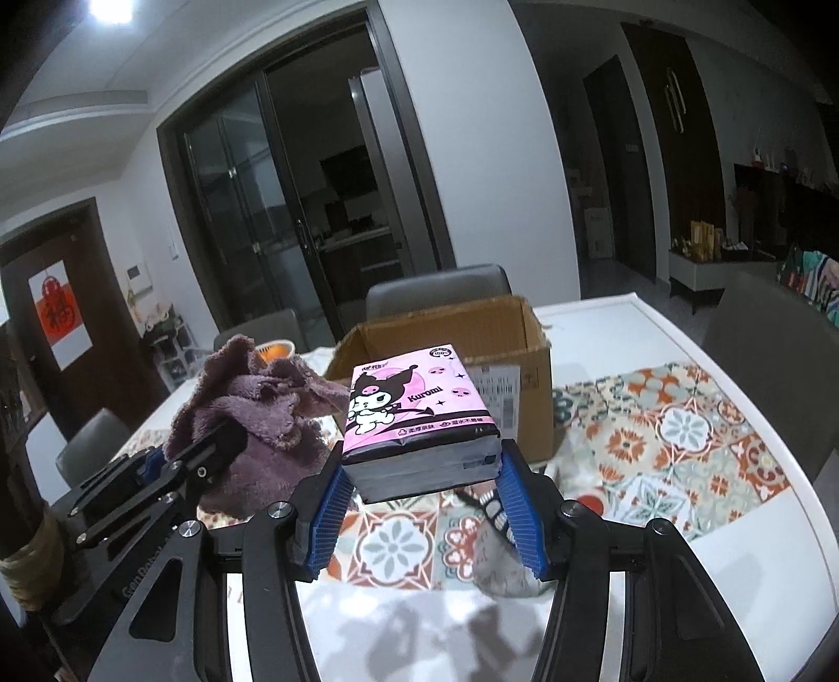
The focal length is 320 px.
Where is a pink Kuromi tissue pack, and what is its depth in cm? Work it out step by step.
Location: (415, 404)
Opposite edges: (343, 440), (486, 408)
Size in the image = √((486 − 343)² + (440 − 408)²) = 147 px
True size ≈ 4.9 cm
Depth = focal length × true size / size in the image = 320 × 4.9 / 147 = 10.7 cm
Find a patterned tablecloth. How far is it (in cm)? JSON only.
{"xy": [675, 424], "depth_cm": 31.5}
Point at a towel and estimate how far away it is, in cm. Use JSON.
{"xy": [251, 410], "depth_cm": 14.1}
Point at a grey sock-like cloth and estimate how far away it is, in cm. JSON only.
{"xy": [503, 555], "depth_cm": 24.1}
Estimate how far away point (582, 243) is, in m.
3.067
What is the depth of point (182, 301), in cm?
174.1
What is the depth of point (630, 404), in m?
0.373
